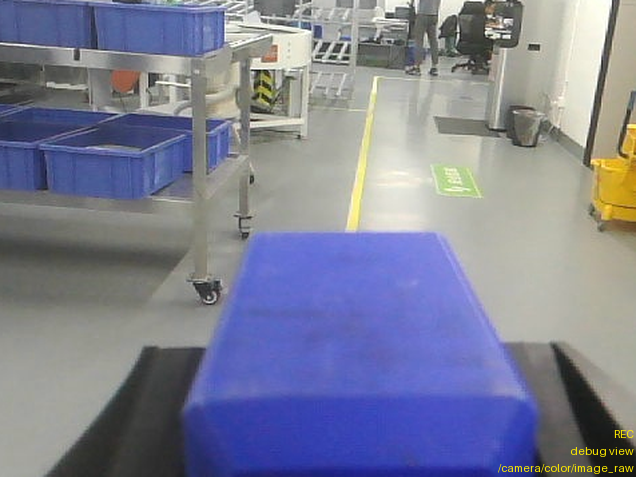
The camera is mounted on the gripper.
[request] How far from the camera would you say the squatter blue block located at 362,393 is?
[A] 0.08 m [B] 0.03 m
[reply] [A]
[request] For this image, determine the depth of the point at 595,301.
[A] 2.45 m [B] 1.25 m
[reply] [A]
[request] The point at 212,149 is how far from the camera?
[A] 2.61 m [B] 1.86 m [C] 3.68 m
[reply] [A]
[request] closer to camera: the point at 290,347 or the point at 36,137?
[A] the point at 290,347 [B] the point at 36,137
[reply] [A]
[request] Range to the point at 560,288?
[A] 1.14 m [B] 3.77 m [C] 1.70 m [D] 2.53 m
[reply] [D]
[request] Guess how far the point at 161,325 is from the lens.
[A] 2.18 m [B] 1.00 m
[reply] [A]
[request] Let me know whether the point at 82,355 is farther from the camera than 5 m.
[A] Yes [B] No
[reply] [B]
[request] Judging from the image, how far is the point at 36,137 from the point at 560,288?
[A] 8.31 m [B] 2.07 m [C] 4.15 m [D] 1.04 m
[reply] [B]
